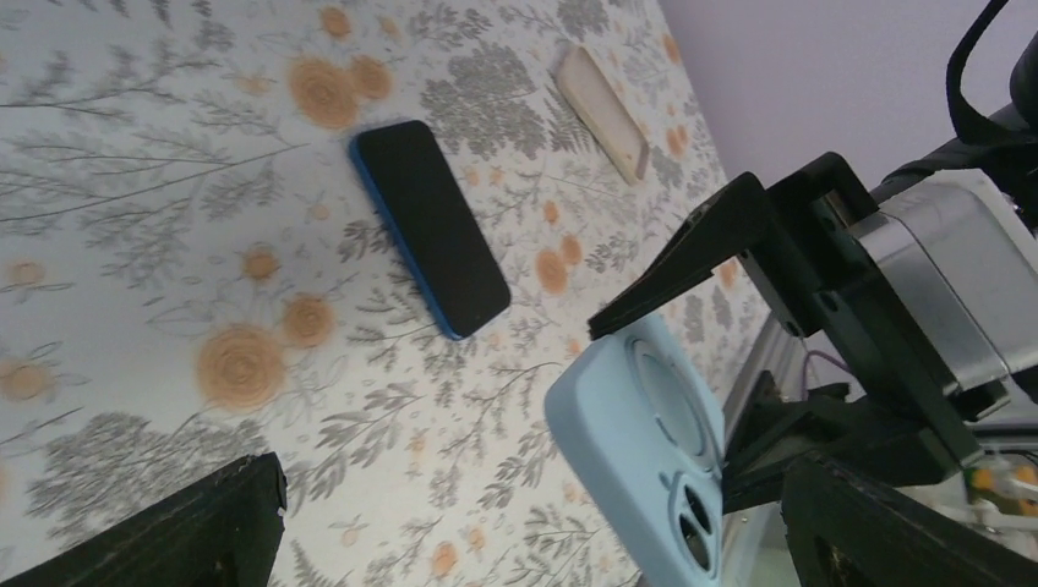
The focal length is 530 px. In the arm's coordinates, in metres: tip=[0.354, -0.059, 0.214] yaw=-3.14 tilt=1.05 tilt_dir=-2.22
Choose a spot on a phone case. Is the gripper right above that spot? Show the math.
Phone case: at (632, 410)
Going straight down, the gripper lands at: (193, 478)
Error right in the picture ≈ 0.079 m
Error up in the picture ≈ 0.022 m
Picture right, in the arm's axes = (cos(yaw), sin(yaw)) = (cos(-3.14), sin(-3.14)) = (-1.000, -0.002)
Picture up, in the arm's axes = (-sin(yaw), cos(yaw)) = (0.002, -1.000)
Move = error right × picture right + error up × picture up = 0.079 × (-1.000, -0.002) + 0.022 × (0.002, -1.000) = (-0.079, -0.022) m
New position = tip + move = (0.354, -0.059) + (-0.079, -0.022) = (0.275, -0.081) m
Length of the move = √((-0.079)² + (-0.022)²) = 0.082 m
Lined up (within 0.02 m)? 0.082 ≥ 0.02, so no
